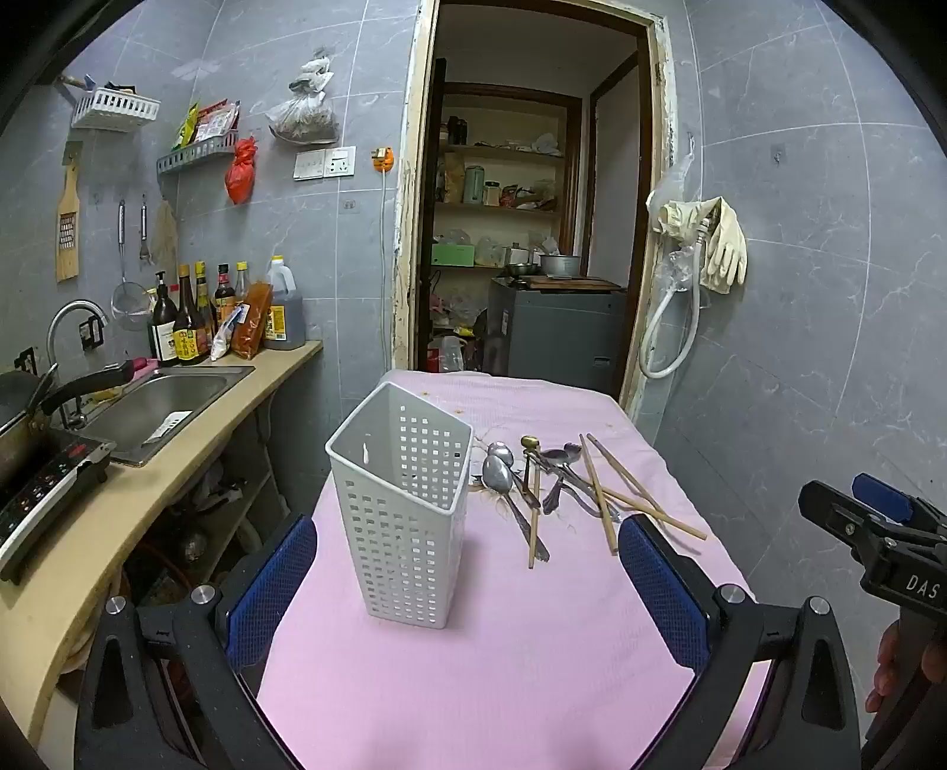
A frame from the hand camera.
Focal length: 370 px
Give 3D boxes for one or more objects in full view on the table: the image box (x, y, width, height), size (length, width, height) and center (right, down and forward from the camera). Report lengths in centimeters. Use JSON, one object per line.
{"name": "white plastic basket", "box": [326, 383, 147, 245], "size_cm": [12.0, 8.5, 15.8], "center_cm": [-4.8, 10.1, 27.0]}

